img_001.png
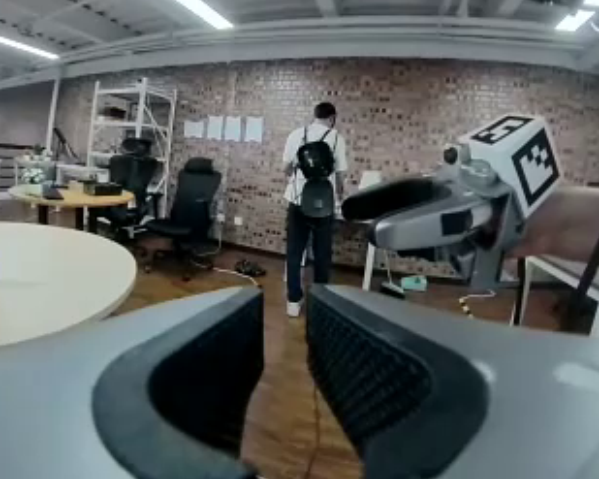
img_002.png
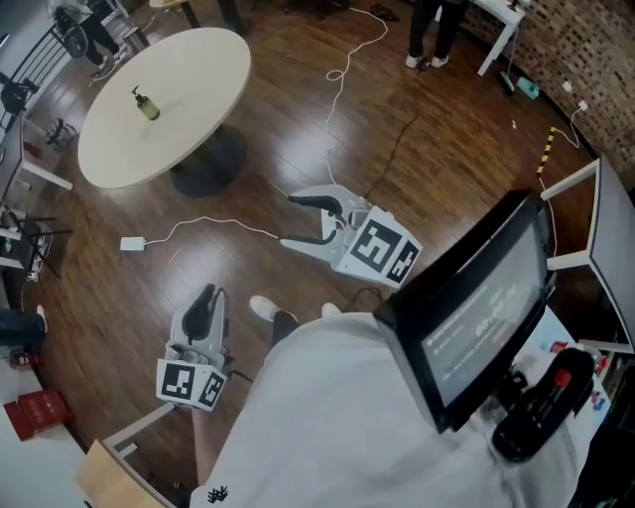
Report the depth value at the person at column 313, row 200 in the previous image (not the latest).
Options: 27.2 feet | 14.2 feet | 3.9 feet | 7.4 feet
3.9 feet
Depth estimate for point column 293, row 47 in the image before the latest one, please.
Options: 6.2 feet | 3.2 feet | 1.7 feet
6.2 feet
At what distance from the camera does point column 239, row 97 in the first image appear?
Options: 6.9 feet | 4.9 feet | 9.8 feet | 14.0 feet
6.9 feet
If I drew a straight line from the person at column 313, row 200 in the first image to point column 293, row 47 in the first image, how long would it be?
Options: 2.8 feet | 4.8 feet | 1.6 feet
4.8 feet
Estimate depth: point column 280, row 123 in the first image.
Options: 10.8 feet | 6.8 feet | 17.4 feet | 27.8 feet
6.8 feet
